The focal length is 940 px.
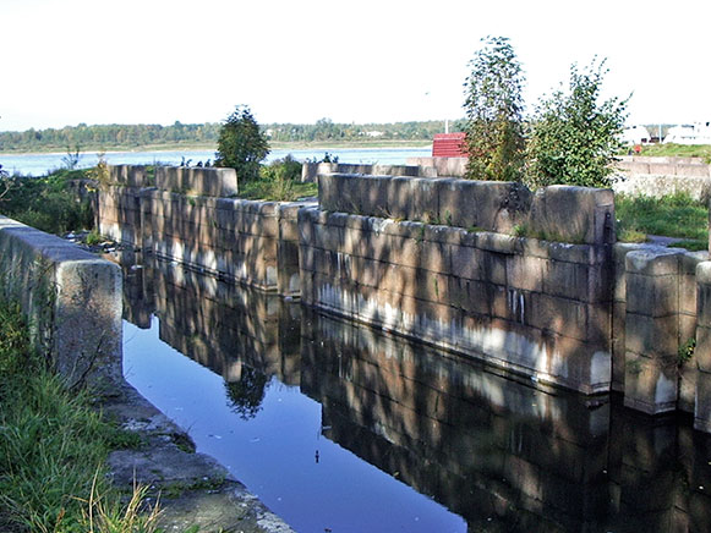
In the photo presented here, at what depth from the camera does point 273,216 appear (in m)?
16.0

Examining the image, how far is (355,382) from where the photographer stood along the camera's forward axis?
34.8 ft

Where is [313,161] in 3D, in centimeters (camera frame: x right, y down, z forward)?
(-110, -275, 2465)

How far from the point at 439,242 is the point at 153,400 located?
13.0 feet

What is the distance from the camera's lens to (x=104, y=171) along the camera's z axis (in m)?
26.0

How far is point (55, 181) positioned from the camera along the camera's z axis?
103ft

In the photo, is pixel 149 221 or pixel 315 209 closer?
pixel 315 209

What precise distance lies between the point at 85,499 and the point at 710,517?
15.0ft

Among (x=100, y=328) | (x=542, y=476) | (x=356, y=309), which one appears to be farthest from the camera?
(x=356, y=309)

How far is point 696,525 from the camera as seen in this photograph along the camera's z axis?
6648 millimetres

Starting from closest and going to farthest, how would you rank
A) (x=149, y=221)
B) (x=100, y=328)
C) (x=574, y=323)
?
(x=100, y=328) < (x=574, y=323) < (x=149, y=221)

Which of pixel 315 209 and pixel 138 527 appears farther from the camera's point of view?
pixel 315 209

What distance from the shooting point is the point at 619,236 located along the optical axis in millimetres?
9913

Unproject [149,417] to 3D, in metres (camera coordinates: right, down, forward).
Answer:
(-1.36, 1.00, 6.20)

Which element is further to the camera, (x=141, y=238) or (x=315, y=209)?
(x=141, y=238)

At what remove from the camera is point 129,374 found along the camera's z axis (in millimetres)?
10859

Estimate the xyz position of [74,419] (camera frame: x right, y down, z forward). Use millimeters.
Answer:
(-1564, 853, 5188)

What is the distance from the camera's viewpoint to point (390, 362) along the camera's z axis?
1128cm

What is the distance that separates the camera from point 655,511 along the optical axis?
6950 millimetres

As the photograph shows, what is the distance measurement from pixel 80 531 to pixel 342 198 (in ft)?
34.3

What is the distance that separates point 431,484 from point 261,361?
4776 millimetres

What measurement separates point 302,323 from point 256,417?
15.3 feet

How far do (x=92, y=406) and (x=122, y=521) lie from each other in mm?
2592
